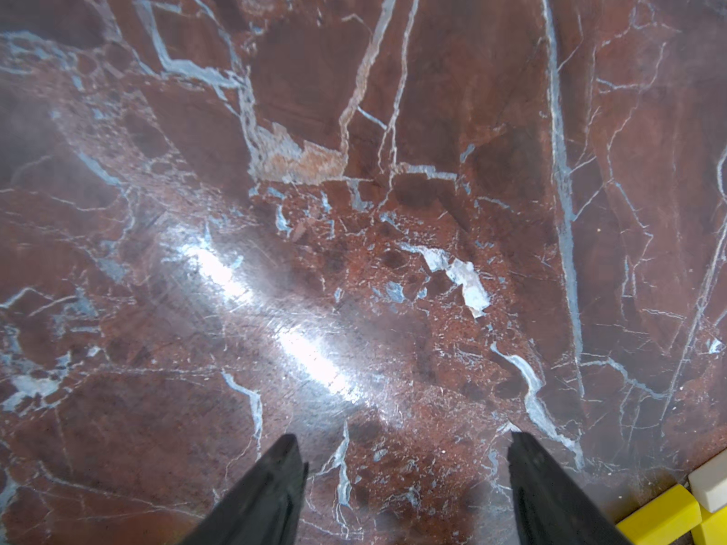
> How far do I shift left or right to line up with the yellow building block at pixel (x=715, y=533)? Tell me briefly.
That's 253 mm to the right.
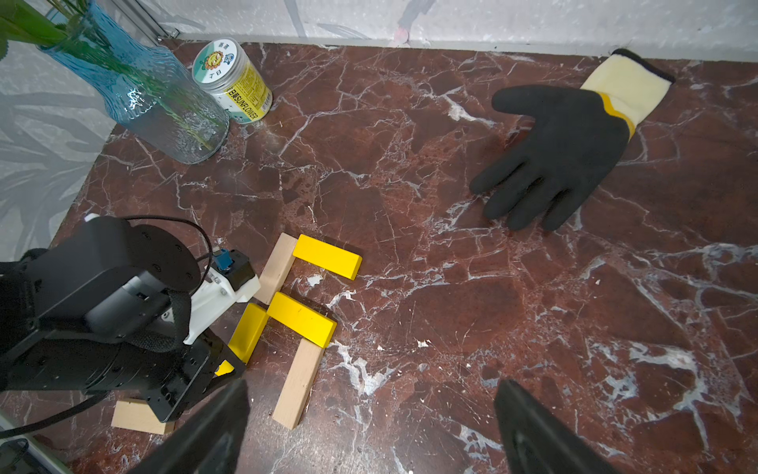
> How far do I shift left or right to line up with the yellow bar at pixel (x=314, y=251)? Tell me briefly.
That's 78 mm to the left.
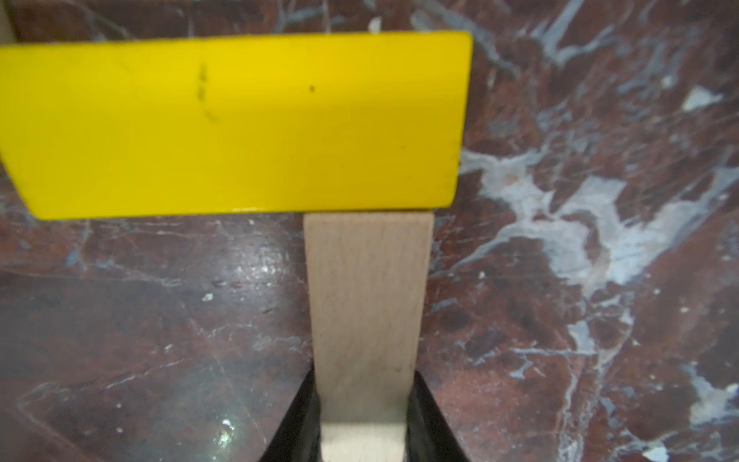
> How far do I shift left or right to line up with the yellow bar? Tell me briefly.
That's 15 mm to the left.
